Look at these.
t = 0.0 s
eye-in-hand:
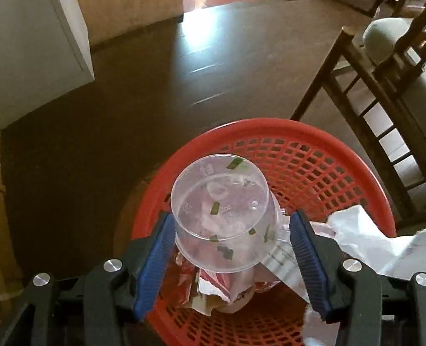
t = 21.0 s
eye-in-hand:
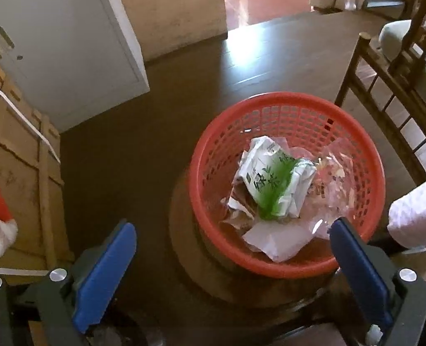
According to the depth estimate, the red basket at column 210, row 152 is twenty-seven centimetres from the camera.
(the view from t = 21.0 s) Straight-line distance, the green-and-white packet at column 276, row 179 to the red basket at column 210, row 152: eight centimetres.
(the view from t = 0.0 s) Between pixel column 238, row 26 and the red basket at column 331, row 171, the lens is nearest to the red basket at column 331, row 171.
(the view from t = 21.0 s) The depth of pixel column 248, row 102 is twenty-eight centimetres.
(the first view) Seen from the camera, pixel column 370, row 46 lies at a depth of forty-one centimetres.
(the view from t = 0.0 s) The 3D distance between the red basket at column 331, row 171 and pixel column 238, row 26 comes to one hundred thirteen centimetres.
